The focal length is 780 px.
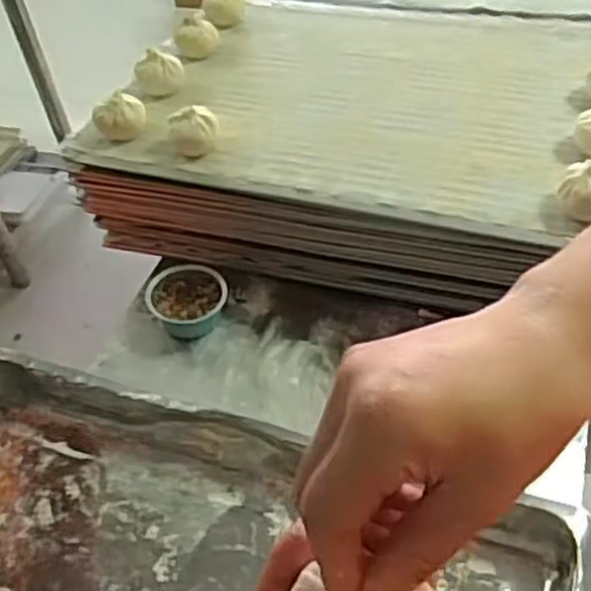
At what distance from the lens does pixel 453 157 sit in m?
0.765

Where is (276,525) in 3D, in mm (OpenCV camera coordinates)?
(-15, 191, 655)

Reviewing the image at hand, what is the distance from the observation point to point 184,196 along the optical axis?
0.823 meters

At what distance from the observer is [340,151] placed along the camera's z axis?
0.792 metres

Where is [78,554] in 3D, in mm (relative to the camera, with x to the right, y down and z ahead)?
(-178, 213, 655)

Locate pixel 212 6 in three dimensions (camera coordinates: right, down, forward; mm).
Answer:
(-105, -365, 975)

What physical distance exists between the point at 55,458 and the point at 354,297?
1.117 feet

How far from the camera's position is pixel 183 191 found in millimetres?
819

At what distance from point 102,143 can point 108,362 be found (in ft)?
0.783

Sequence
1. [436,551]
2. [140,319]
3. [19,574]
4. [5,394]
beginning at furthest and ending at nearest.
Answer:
[140,319]
[5,394]
[19,574]
[436,551]

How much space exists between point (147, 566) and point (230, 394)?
0.604ft

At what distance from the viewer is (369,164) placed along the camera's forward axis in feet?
2.535

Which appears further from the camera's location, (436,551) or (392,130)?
(392,130)

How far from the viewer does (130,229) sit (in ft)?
2.928

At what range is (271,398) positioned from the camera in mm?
760

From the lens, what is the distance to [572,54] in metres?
0.861

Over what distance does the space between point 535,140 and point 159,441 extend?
469mm

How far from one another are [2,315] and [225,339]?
128.6cm

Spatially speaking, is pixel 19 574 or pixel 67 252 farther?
pixel 67 252

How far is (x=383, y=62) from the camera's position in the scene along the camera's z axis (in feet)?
2.961

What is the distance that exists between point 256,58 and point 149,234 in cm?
25.4

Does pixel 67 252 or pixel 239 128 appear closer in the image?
pixel 239 128

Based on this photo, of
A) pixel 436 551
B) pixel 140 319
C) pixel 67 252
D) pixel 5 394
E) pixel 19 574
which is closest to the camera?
pixel 436 551
